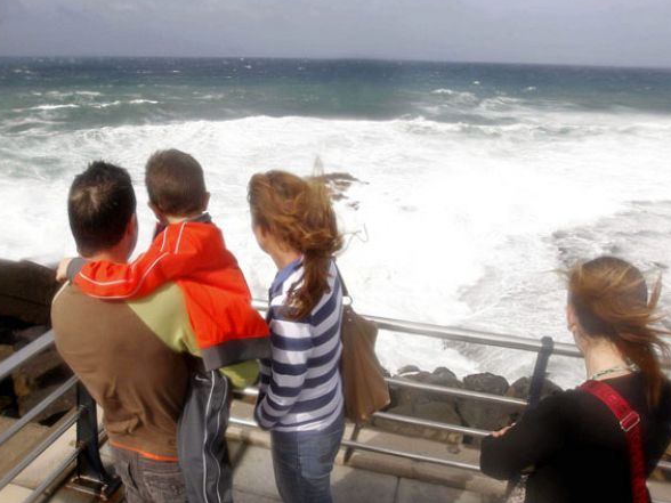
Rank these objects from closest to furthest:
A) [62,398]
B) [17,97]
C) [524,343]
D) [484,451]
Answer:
1. [484,451]
2. [524,343]
3. [62,398]
4. [17,97]

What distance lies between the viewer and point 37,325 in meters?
8.16

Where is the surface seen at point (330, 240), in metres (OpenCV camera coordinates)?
(-0.02, -0.03, 1.72)

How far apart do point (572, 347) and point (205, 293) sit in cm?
157

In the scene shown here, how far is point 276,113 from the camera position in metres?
35.1

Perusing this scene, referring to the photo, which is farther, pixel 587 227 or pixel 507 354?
pixel 587 227

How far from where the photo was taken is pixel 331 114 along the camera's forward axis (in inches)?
1396

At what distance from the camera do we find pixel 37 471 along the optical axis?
9.61 ft

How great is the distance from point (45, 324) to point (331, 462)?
24.8ft

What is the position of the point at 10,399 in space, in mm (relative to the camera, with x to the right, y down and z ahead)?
(-3471, 1587, 6059)

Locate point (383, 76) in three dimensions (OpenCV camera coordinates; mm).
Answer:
(6399, -23269, 78455)

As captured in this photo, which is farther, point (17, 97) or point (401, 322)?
point (17, 97)

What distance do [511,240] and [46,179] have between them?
1290 cm

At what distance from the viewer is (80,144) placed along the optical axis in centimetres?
2206

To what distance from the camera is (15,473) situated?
2.39 m

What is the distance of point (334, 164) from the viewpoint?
19266 millimetres

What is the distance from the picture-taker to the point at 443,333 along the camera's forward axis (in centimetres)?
253

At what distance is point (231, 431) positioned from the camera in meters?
3.27

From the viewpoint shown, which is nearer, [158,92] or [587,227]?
[587,227]

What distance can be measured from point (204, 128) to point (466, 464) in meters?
24.7

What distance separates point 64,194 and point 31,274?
761 cm

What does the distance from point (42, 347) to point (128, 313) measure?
925 mm

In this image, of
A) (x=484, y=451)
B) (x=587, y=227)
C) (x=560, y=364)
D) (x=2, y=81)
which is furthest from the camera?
(x=2, y=81)
